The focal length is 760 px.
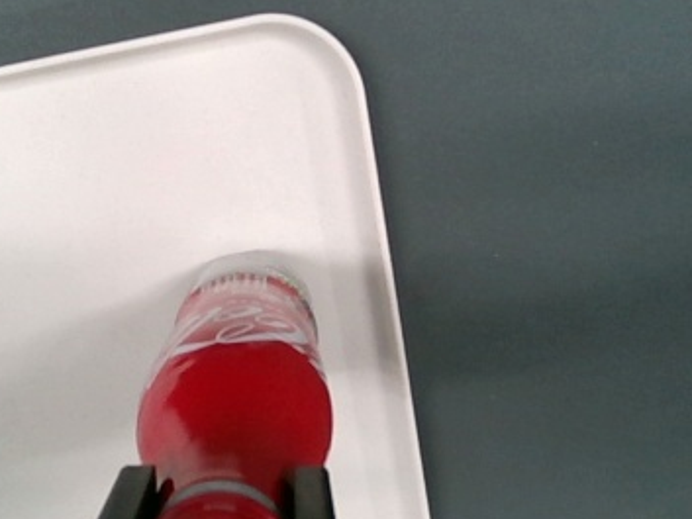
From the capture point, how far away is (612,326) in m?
0.33

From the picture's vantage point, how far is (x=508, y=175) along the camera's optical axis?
1.001ft

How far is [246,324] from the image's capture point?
0.667ft

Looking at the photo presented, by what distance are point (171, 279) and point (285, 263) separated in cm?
4.6

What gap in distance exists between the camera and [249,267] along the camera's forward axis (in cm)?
28.5

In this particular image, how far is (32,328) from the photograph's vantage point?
29.8 centimetres

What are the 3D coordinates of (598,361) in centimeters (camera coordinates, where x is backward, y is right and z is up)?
(-33.4, 10.6, -4.3)

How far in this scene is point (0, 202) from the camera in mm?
282

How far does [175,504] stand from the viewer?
13.5 centimetres

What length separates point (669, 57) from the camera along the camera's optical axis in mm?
299

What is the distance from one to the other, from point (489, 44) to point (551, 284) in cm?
10.1

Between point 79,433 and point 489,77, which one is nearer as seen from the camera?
point 489,77

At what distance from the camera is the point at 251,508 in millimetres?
136

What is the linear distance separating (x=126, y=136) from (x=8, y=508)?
175mm

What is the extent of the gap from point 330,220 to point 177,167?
63 mm

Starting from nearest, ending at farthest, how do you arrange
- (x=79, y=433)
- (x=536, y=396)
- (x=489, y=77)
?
(x=489, y=77)
(x=79, y=433)
(x=536, y=396)

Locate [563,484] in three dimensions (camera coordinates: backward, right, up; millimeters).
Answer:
(-349, 96, -101)

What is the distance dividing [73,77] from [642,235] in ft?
0.76

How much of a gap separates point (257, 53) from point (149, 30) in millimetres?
41

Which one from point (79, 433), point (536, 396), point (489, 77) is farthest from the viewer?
point (536, 396)

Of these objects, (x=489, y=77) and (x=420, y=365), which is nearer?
(x=489, y=77)

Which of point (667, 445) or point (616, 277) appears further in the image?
point (667, 445)

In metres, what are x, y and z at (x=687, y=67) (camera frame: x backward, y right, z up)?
(-0.301, 0.129, 0.073)
